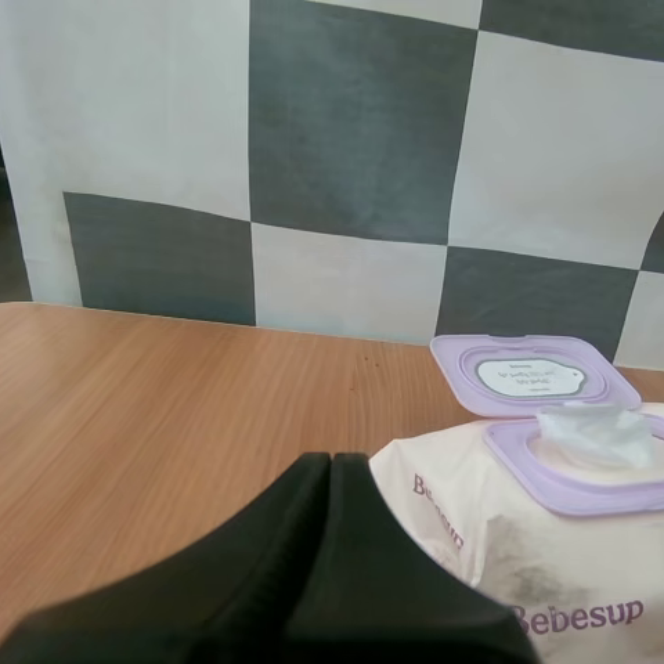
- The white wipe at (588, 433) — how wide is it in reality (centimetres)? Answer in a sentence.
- The white wipe at (588, 433) has a width of 2.5 centimetres.
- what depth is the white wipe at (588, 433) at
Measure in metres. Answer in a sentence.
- The estimated depth of the white wipe at (588, 433) from the camera is 0.223 metres.
